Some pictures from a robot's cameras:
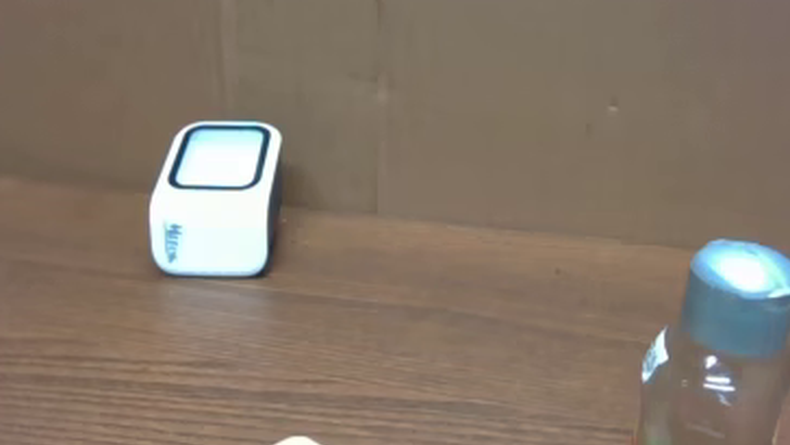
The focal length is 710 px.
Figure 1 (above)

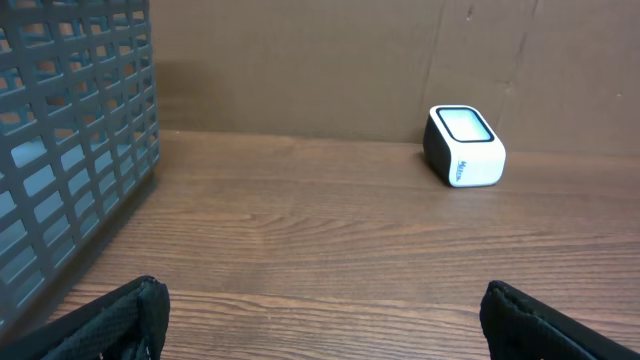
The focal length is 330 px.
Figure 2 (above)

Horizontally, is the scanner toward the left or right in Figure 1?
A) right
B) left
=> B
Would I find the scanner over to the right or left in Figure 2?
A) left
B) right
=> B
